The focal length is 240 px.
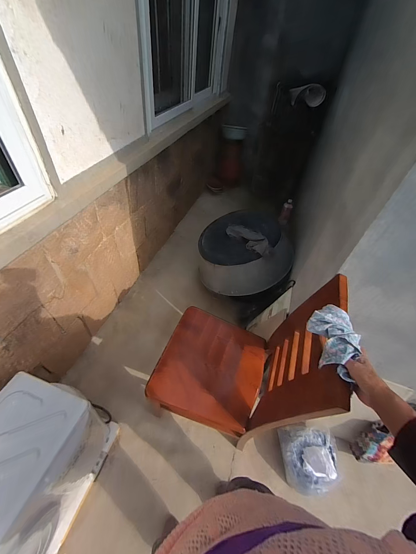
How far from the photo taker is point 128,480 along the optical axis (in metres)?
1.057

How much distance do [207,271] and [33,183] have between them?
0.953 m

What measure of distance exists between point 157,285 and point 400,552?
1.648 metres

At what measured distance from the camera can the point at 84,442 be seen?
774 mm

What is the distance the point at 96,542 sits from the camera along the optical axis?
0.933 meters

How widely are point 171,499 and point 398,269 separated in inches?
48.72

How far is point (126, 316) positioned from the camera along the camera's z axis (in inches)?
61.90

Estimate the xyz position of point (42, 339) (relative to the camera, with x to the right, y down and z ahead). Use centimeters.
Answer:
(-73.9, 28.1, 105.3)

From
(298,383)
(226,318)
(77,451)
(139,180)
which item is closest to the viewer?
(298,383)

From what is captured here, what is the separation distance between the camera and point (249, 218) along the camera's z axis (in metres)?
1.496

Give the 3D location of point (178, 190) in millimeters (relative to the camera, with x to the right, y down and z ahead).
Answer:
(-249, -737, 2014)

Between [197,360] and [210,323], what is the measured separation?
18.7 cm

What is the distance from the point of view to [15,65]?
63.8 cm

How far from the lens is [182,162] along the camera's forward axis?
6.229 feet

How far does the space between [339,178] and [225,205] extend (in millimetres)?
1505

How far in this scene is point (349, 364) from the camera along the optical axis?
1.619ft

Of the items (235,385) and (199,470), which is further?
(199,470)

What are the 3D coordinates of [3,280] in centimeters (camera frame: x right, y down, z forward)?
(-68.2, 1.3, 78.7)

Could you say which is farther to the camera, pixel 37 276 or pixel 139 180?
pixel 139 180

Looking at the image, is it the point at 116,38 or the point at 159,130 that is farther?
the point at 159,130

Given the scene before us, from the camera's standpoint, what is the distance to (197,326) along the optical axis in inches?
42.29

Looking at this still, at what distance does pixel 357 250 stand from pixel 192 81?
174.8 centimetres

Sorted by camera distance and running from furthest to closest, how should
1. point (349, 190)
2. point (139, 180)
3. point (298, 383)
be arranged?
point (139, 180) > point (349, 190) > point (298, 383)
